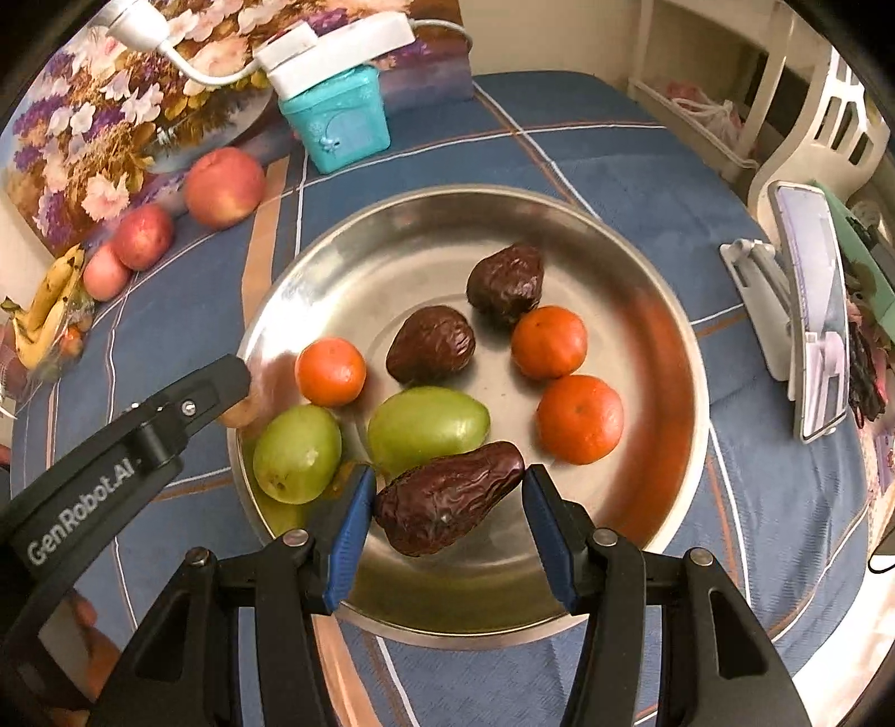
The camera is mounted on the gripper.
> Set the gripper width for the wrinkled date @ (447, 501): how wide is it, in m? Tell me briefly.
The real width of the wrinkled date @ (447, 501) is roughly 0.026 meters.
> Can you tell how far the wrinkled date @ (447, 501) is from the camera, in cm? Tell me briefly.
Relative to the camera, the wrinkled date @ (447, 501) sits at a depth of 10.2 centimeters.
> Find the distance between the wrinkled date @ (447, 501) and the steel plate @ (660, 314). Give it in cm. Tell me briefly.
The distance of the wrinkled date @ (447, 501) from the steel plate @ (660, 314) is about 13.5 centimeters.
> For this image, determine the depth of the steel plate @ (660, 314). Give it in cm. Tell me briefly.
The z-distance from the camera to the steel plate @ (660, 314) is 14.5 centimeters.
